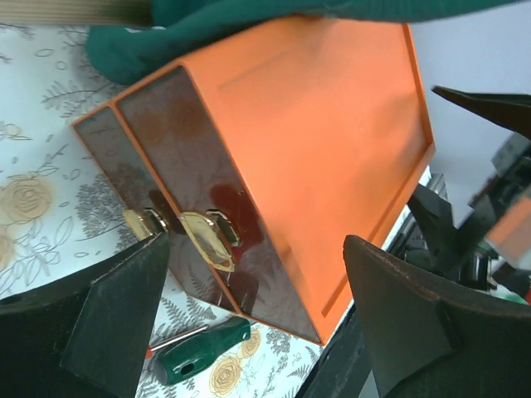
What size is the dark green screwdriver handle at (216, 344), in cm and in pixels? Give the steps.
Real span ~ 9.4 cm
Edges: (154, 374), (250, 329)
Span in the image = sqrt((250 - 154)**2 + (374 - 329)**2) = 106 px
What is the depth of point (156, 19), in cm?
22.2
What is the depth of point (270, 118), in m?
0.152
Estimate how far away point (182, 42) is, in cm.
17.5
